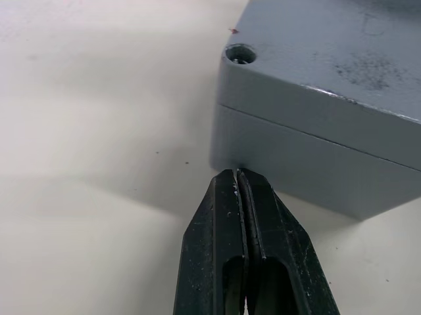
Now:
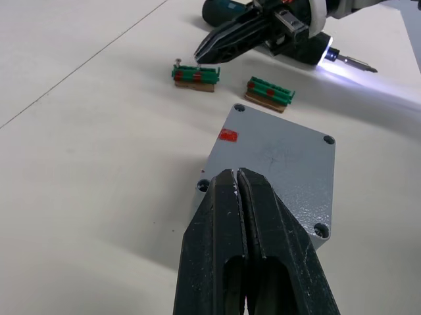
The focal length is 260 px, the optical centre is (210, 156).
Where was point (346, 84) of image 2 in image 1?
out of view
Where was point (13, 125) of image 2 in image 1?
out of view
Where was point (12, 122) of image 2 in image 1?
out of view
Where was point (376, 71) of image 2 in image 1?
out of view
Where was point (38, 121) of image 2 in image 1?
out of view
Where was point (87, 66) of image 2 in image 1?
out of view
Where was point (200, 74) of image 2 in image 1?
out of view
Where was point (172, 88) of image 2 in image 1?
out of view
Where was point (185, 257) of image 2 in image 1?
on the gripper
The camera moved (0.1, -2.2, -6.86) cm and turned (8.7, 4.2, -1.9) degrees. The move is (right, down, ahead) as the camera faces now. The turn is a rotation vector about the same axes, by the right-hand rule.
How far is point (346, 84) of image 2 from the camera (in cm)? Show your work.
In image 1: out of view, so can't triangulate
Depth by eye ~ 29.7 cm
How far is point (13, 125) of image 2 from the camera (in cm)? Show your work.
In image 1: out of view, so can't triangulate
Depth by eye ~ 18.5 cm
